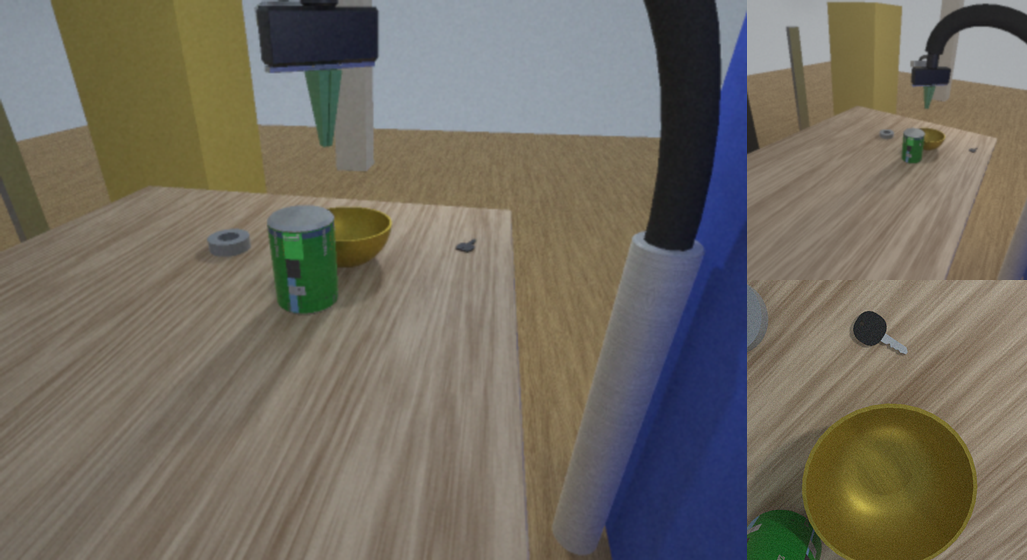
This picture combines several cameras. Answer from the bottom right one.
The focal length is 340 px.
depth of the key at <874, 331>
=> Looks like 28.1 centimetres.
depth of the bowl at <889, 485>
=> Looks like 30.5 centimetres.
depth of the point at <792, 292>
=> Looks like 27.4 centimetres.
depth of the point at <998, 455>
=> Looks like 31.2 centimetres.
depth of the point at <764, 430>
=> Looks like 29.2 centimetres.
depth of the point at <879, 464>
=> Looks like 30.1 centimetres.
